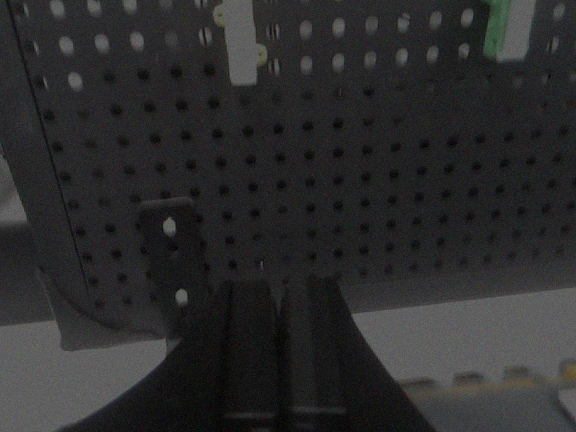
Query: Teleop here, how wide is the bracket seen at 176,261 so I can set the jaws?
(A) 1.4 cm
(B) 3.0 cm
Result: (B)
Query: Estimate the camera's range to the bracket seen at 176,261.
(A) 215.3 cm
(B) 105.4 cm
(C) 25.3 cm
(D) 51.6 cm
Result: (C)
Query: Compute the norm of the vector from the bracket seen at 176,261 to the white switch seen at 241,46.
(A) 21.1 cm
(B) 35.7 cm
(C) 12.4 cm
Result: (C)
